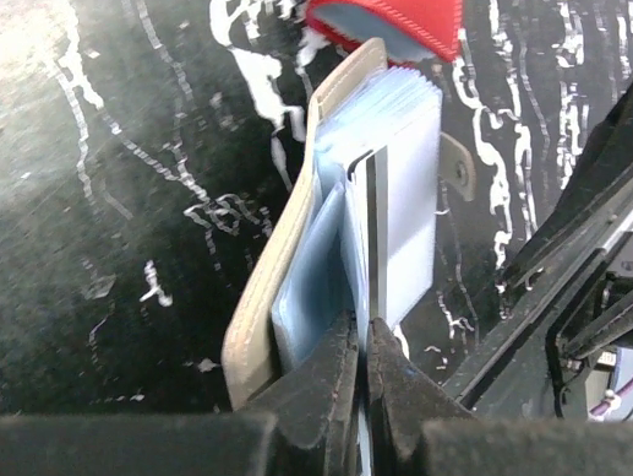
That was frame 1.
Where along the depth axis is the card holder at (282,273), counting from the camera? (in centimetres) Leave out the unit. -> 11.4
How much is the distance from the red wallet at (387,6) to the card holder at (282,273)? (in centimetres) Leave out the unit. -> 13.0
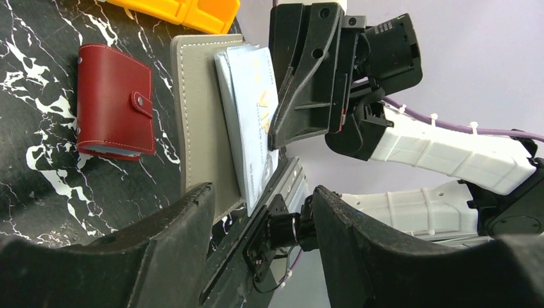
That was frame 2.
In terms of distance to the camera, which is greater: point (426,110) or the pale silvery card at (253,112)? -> point (426,110)
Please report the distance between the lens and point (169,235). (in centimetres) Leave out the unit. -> 8.1
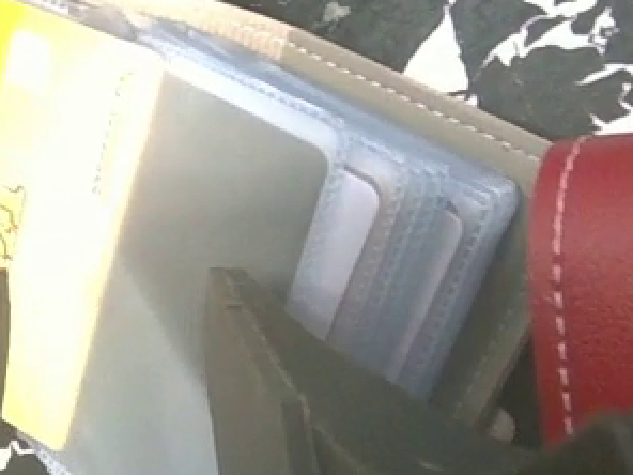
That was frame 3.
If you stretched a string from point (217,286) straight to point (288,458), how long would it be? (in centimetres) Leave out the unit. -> 5.6
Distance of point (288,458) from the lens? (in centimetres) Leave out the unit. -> 8.0
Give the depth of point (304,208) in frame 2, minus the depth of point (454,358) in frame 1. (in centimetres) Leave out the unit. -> 20.8
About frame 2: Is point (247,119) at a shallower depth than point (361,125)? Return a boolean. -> True
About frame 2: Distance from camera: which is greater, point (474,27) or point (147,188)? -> point (474,27)
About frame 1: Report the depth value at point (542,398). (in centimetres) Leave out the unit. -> 38.0
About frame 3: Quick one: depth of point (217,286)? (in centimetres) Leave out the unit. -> 13.4
